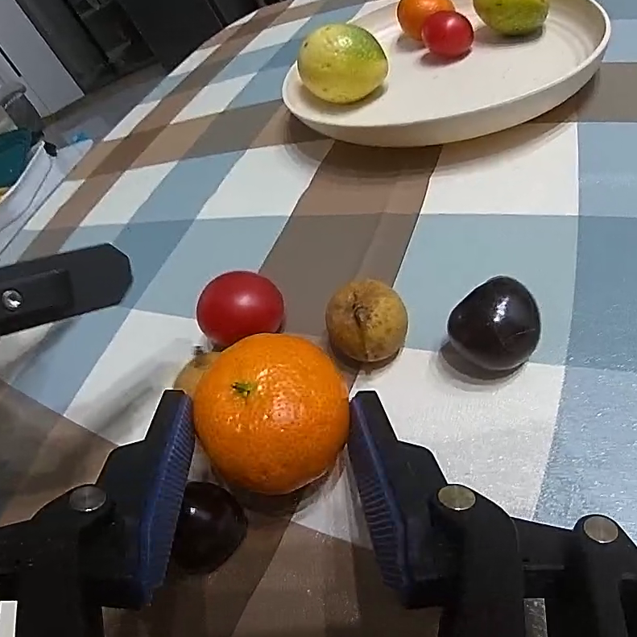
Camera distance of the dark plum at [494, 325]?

11.4cm

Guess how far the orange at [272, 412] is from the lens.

9.6cm

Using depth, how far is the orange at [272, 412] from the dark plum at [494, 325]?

6.0cm

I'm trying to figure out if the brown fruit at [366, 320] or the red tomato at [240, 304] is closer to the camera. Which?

the brown fruit

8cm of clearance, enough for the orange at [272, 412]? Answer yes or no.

yes

